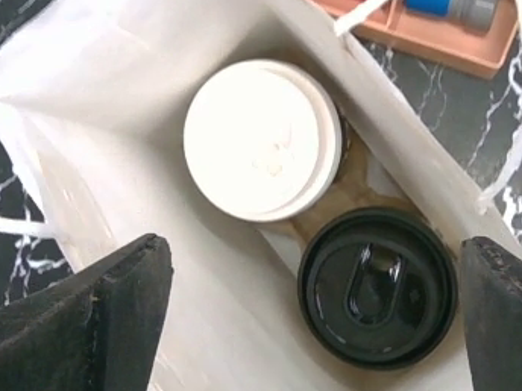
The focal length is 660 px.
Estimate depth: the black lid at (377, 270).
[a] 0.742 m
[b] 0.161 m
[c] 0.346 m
c

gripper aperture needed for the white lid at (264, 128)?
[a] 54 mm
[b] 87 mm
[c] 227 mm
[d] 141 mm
b

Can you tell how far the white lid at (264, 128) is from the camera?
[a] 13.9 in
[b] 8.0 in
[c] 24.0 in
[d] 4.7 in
a

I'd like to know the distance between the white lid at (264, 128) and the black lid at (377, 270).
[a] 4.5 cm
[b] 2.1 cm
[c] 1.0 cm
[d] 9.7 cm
d

